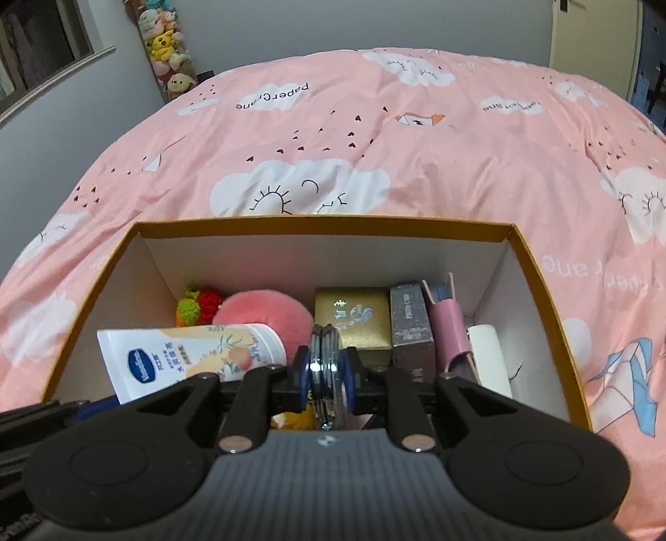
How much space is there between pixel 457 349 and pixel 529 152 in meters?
0.294

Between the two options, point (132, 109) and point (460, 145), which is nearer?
point (460, 145)

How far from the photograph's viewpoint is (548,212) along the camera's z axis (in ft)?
0.798

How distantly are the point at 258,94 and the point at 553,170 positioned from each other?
0.599 meters

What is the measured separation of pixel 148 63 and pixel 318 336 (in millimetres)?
2299

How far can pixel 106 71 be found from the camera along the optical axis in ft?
3.716

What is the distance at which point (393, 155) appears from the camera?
0.363 m

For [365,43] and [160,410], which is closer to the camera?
[160,410]

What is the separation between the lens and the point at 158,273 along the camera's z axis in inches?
9.86

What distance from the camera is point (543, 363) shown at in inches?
5.88

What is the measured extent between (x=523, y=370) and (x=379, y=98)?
1.769ft

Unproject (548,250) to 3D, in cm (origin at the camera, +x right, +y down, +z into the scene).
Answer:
(19.4, -2.6, 22.3)

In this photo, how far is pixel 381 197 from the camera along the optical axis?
338mm

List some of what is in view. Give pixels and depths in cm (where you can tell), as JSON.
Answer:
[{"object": "lotion tube", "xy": [192, 354], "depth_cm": 16.5}, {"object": "white roll", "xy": [487, 354], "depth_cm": 18.4}, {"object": "dark box", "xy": [410, 325], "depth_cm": 18.8}, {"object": "pink plush ball", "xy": [262, 312], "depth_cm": 21.4}, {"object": "gold box", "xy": [352, 316], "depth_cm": 23.1}, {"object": "round silver compact mirror", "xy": [327, 354]}]

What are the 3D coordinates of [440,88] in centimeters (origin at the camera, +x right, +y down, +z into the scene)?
(25.7, -43.7, 58.1)

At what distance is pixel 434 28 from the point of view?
129.5 cm

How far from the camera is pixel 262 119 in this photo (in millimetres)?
548

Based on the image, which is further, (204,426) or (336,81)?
(336,81)
